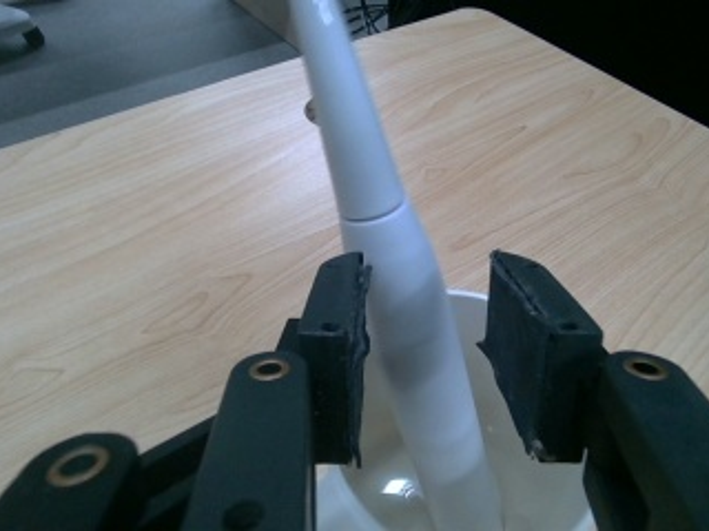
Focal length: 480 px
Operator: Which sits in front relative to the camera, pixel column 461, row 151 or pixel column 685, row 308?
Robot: pixel column 685, row 308
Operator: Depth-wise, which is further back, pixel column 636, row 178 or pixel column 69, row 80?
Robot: pixel column 69, row 80
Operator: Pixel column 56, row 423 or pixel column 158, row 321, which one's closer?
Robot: pixel column 56, row 423
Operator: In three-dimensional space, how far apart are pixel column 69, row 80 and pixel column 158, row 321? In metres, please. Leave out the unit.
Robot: 1.502
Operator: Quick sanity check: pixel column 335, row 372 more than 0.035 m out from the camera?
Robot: Yes.
